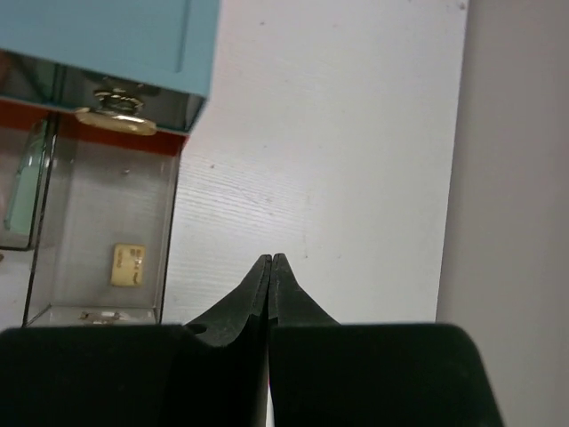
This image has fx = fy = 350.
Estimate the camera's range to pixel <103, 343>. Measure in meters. Approx. 0.033 m
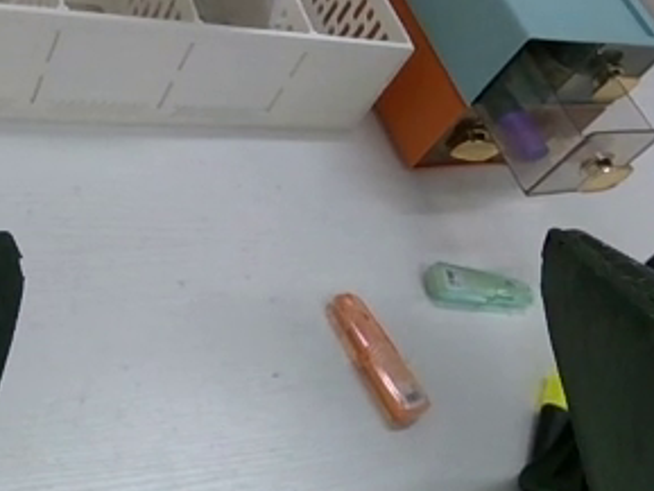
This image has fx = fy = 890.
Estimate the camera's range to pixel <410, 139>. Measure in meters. Approx. 0.644 m
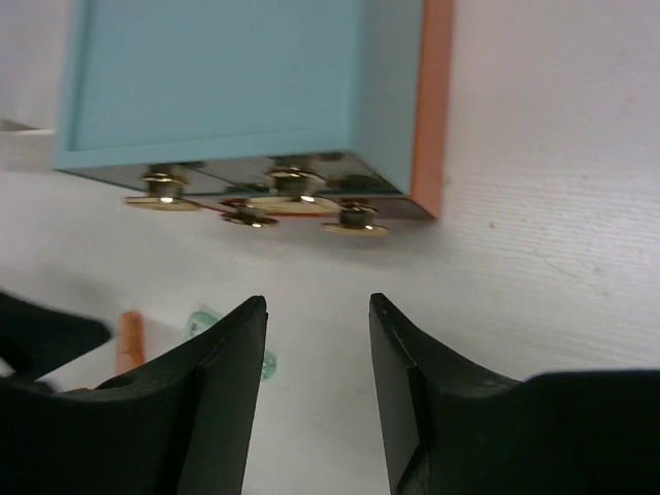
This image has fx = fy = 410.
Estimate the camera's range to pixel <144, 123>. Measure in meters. Approx. 0.171 m
